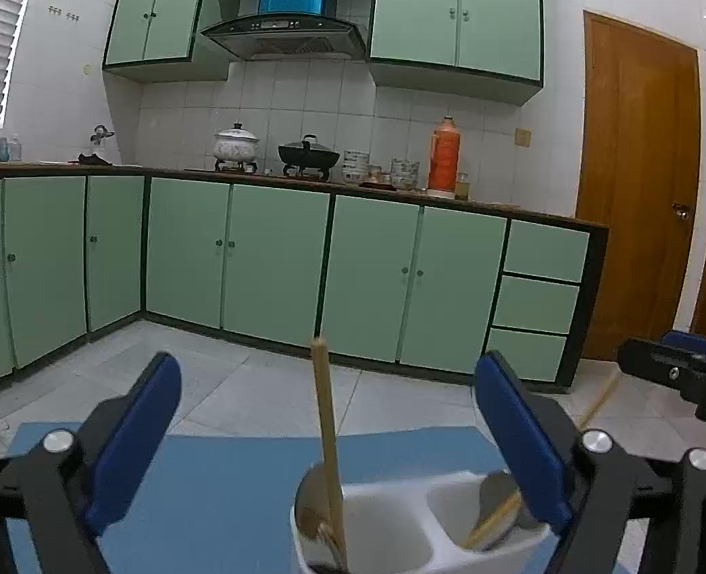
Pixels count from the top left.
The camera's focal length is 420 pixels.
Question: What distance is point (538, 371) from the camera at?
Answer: Roughly 1718 mm from the viewpoint.

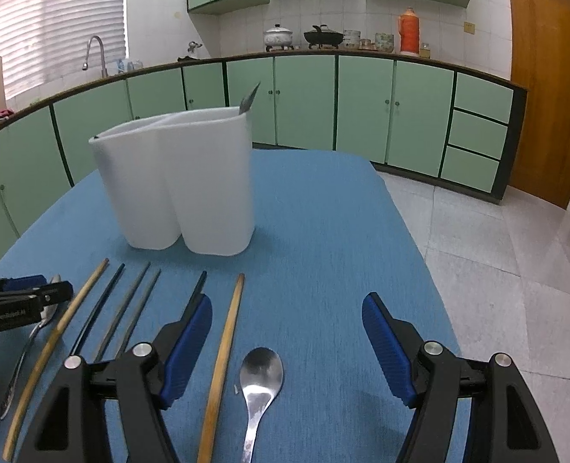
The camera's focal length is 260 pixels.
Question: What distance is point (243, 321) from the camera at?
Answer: Roughly 178 mm from the viewpoint.

